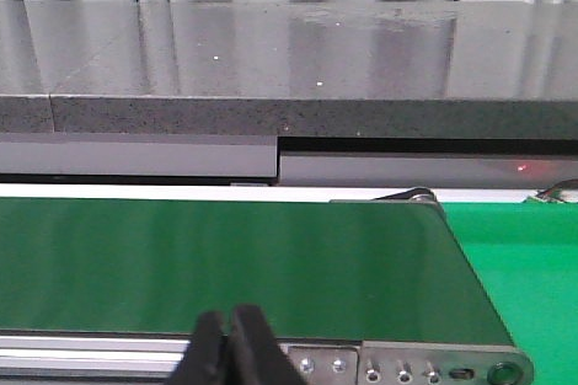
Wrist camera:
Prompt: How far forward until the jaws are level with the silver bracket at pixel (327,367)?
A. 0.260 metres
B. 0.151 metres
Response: B

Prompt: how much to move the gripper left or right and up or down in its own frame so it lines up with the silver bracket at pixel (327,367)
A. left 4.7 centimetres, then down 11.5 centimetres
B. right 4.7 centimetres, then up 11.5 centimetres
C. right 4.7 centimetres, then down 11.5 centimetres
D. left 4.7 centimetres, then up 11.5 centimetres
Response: C

